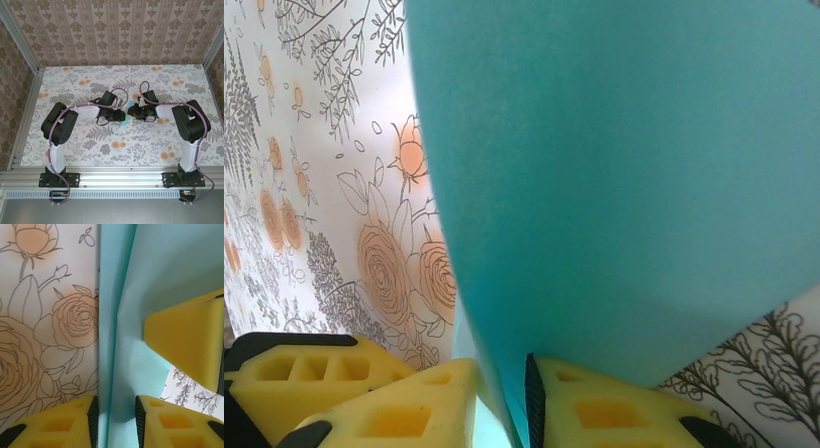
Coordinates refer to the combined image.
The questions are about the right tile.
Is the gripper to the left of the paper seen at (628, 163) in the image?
yep
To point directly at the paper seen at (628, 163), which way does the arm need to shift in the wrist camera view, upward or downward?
up
